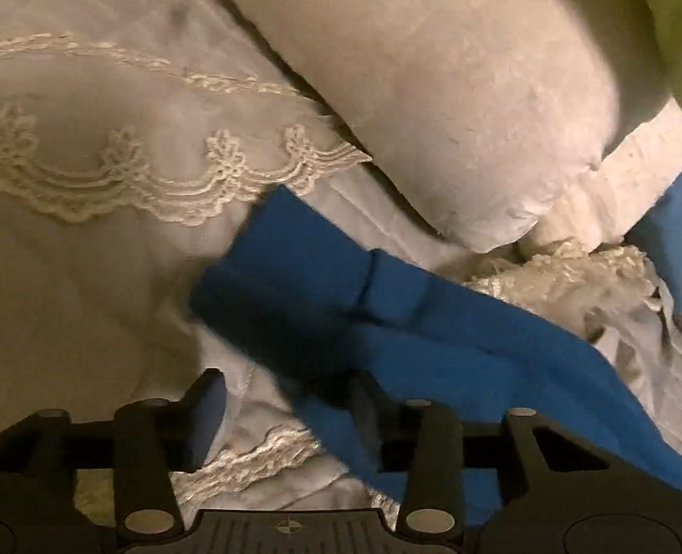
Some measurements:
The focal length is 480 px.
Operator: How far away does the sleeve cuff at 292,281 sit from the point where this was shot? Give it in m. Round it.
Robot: I'd estimate 0.19 m.
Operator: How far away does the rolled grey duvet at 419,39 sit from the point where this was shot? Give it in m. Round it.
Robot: I'd estimate 0.19 m.
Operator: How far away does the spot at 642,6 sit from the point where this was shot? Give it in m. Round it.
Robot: I'd estimate 0.15 m.
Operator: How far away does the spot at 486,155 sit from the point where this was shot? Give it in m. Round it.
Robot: I'd estimate 0.20 m.
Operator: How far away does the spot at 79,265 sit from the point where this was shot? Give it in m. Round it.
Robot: I'd estimate 0.14 m.
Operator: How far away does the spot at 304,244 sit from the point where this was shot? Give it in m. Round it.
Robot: I'd estimate 0.20 m.
